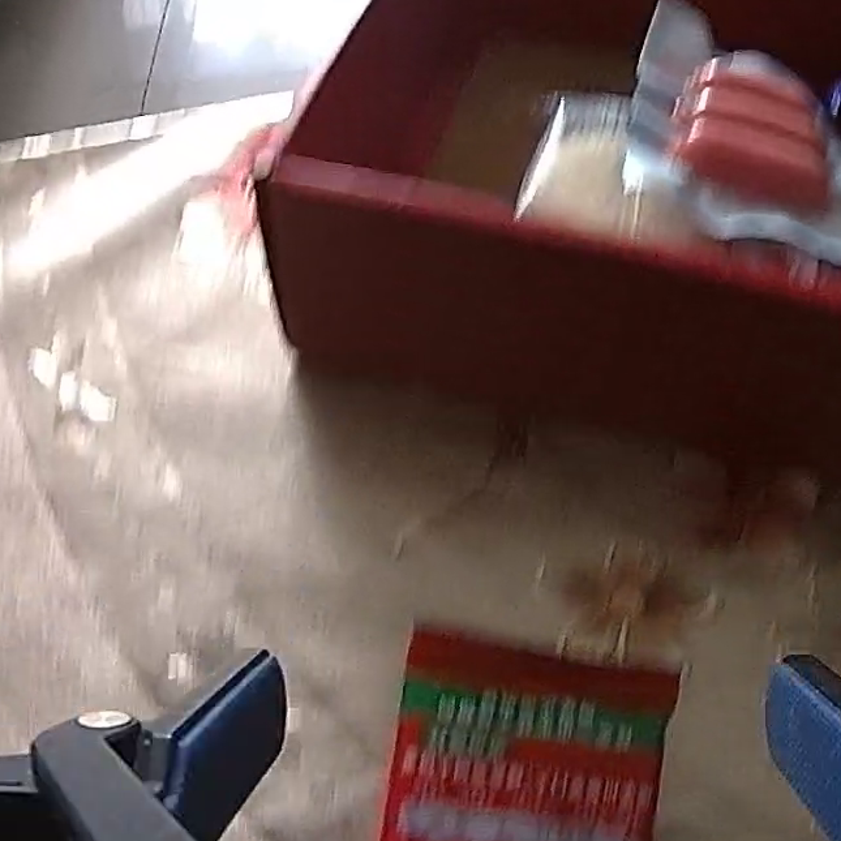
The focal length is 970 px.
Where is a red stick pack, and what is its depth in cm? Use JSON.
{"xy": [528, 759], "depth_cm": 19.3}
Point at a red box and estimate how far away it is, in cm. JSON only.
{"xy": [404, 270], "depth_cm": 21.0}
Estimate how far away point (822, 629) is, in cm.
22.4
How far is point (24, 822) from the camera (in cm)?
8.4
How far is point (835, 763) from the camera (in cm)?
11.0
